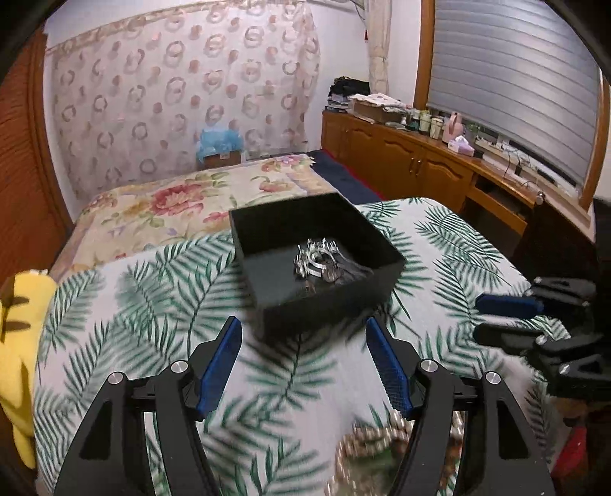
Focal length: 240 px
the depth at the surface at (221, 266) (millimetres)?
249 millimetres or so.
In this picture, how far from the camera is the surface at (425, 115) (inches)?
Its depth is about 55.4 inches.
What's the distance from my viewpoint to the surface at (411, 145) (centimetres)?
Depth: 129.5 centimetres.
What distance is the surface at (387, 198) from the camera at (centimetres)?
Approximately 162.9 centimetres.
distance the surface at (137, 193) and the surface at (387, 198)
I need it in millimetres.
approx 1610 millimetres
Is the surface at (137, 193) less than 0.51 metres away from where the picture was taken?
no
